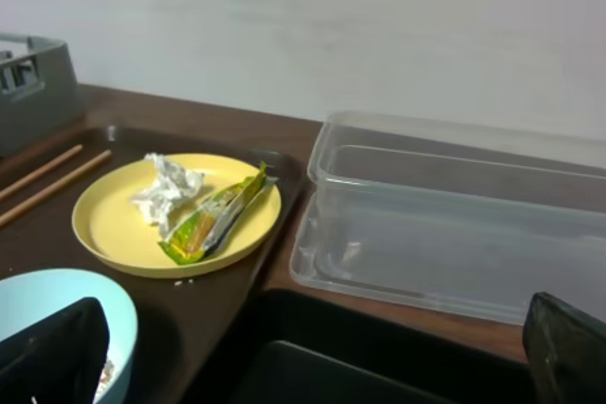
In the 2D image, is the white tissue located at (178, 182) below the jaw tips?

No.

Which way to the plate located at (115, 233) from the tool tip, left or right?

Easy: left.

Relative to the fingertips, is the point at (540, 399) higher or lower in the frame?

The point at (540, 399) is lower in the frame.

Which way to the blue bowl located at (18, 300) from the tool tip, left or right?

Easy: left.

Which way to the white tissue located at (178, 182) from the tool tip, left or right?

Easy: left.

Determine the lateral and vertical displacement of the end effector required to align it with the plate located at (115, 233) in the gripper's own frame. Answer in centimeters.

In the end effector's frame, pointing the fingers straight at the plate located at (115, 233) calls for a shift of 17.2 centimeters to the left and 13.0 centimeters down.

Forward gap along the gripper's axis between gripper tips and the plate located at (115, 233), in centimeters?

Close to 24.9 centimeters.

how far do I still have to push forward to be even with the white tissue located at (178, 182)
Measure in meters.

Estimated 0.289 meters.

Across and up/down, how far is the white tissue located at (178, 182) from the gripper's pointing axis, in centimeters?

Move the gripper 12.3 centimeters to the left and 9.8 centimeters down.

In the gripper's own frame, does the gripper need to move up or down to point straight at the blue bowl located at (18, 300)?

In the gripper's own frame, pointing straight at the blue bowl located at (18, 300) requires the gripper to move down.

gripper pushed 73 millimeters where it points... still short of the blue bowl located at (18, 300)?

Yes

